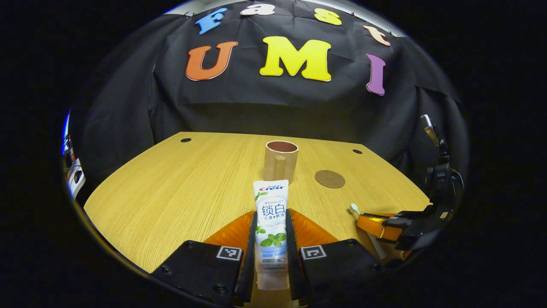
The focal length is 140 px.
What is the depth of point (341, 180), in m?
0.328
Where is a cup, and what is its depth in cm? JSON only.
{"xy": [282, 170], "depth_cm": 25.0}
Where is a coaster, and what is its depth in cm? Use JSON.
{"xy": [329, 179], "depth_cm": 33.0}
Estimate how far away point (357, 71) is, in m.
0.460
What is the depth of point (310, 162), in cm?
40.7
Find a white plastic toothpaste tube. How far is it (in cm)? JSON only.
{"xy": [270, 189], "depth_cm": 14.4}
